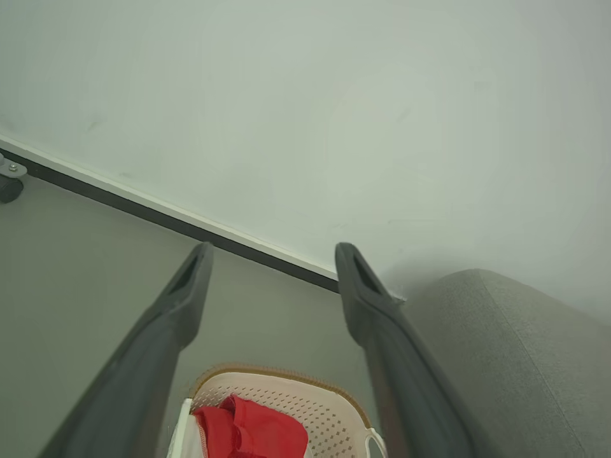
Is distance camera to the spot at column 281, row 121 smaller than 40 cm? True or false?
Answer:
False.
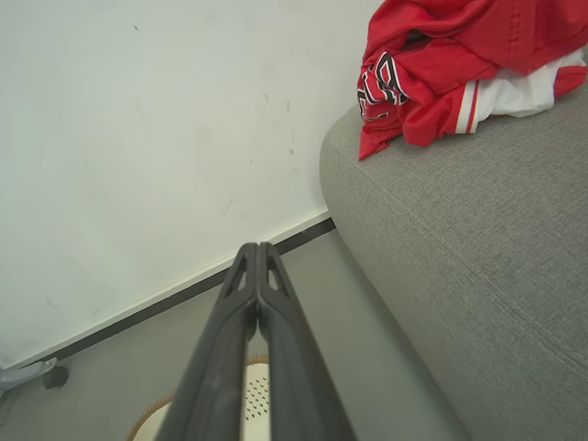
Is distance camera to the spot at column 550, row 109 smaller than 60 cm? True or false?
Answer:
True.
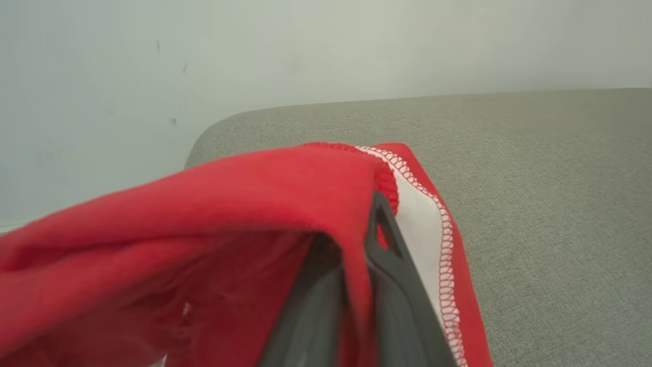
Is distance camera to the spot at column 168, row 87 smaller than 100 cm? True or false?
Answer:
True.
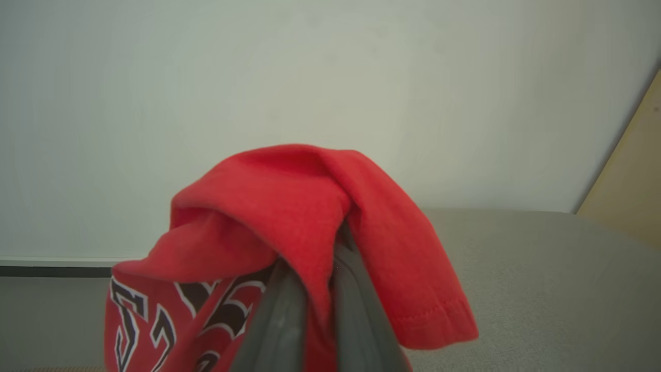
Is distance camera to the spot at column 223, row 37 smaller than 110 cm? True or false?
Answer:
True.
